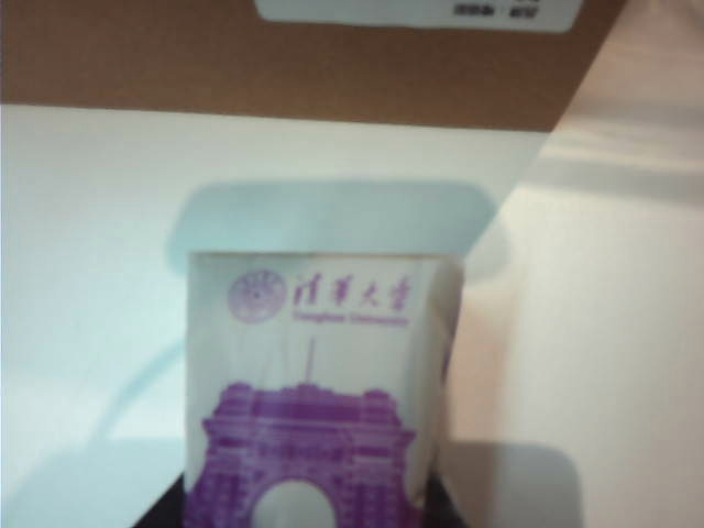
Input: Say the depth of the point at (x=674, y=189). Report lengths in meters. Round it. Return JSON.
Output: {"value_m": 0.13}
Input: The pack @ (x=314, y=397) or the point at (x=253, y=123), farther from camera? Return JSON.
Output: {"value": "point at (x=253, y=123)"}
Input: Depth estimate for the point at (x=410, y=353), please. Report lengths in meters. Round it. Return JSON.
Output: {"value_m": 0.08}
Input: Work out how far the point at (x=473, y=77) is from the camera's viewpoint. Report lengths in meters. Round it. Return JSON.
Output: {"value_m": 0.11}
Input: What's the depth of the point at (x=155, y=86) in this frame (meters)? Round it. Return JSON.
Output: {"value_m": 0.13}
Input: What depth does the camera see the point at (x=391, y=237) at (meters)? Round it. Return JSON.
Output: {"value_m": 0.13}
